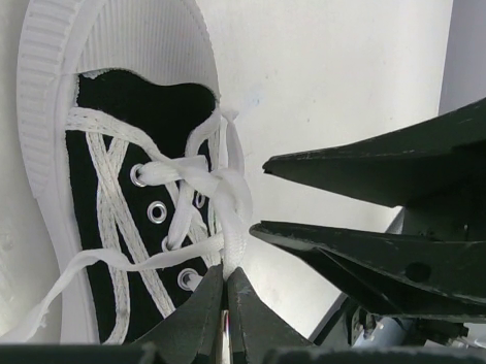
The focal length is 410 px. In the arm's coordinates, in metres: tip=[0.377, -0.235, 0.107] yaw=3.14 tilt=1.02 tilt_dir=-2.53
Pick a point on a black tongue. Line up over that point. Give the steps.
Black tongue: at (166, 111)
Going straight down, the gripper lands at: (183, 260)
Error right in the image ~ 0.019 m (as if seen from straight overhead; perspective puts the point's pixel left of the landing spot)
Error up in the image ~ 0.055 m
Image right, in the arm's axes = (cos(yaw), sin(yaw)) = (cos(3.14), sin(3.14)) = (-1.000, 0.002)
Image up, in the arm's axes = (-sin(yaw), cos(yaw)) = (-0.002, -1.000)
Move = error right * image right + error up * image up = 0.019 * (-1.000, 0.002) + 0.055 * (-0.002, -1.000) = (-0.019, -0.055) m
Goal = tip + move = (0.377, -0.235) + (-0.019, -0.055) = (0.358, -0.290) m
Distance to move = sqrt((-0.019)**2 + (-0.055)**2) = 0.058 m
Already lined up (within 0.02 m)? 0.058 >= 0.02, so no
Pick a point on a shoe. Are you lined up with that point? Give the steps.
Shoe: at (140, 197)
Going straight down, the gripper lands at: (183, 260)
Error right in the image ~ -0.006 m
Error up in the image ~ 0.025 m
Image right, in the arm's axes = (cos(yaw), sin(yaw)) = (cos(3.14), sin(3.14)) = (-1.000, 0.002)
Image up, in the arm's axes = (-sin(yaw), cos(yaw)) = (-0.002, -1.000)
Move = error right * image right + error up * image up = -0.006 * (-1.000, 0.002) + 0.025 * (-0.002, -1.000) = (0.006, -0.025) m
Goal = tip + move = (0.377, -0.235) + (0.006, -0.025) = (0.383, -0.260) m
Distance to move = sqrt(0.006**2 + (-0.025)**2) = 0.026 m
Lined up (within 0.02 m)? 0.026 >= 0.02, so no
